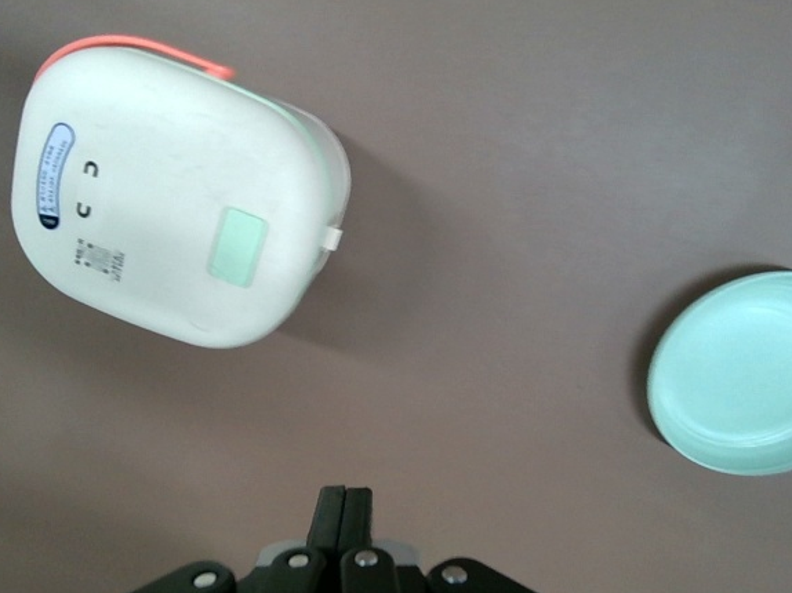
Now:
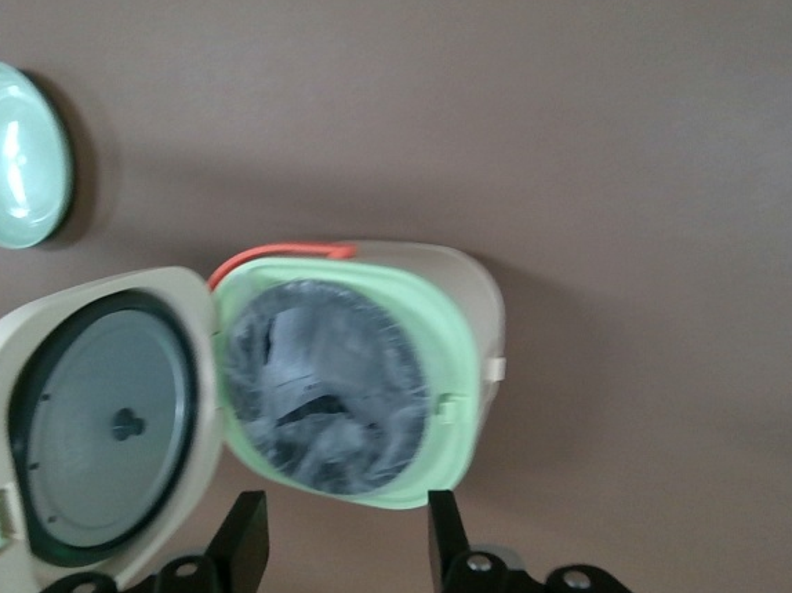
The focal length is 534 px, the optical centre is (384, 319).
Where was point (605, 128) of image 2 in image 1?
[469, 38]
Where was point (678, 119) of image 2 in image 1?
[527, 47]
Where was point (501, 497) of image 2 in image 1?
[319, 369]
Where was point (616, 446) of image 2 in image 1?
[426, 329]
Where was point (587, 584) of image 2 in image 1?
on the gripper
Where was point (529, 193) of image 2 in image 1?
[393, 83]
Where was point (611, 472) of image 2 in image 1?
[418, 352]
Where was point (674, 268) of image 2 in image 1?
[499, 178]
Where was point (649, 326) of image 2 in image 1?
[471, 226]
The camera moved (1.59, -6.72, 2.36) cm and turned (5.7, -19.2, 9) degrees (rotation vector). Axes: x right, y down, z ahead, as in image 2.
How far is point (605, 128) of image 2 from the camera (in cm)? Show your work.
Match in image 1: (469, 38)
Lens distortion: small
With the camera's turn undone = (469, 38) rotated by (-5.7, 19.2, -9) degrees = (614, 54)
Parallax in y = 54 - 128 = -74 px
Pixels from centre = 54 - 319 = -265 px
Depth = (focal length × move down - pixels from centre × move ahead) / parallax = (534 × (-6.72) - (-265) × 2.36) / (-74) = (-3588.48 - (-625.4)) / (-74) = -2963.08 / (-74) = 40.0 cm
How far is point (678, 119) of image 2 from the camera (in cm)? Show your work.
Match in image 1: (527, 47)
Lens distortion: small
With the camera's turn undone = (527, 47) rotated by (-5.7, 19.2, -9) degrees = (684, 42)
Parallax in y = 42 - 119 = -77 px
Pixels from centre = 42 - 319 = -277 px
Depth = (focal length × move down - pixels from centre × move ahead) / parallax = (534 × (-6.72) - (-277) × 2.36) / (-77) = (-3588.48 - (-653.72)) / (-77) = -2934.76 / (-77) = 38.1 cm
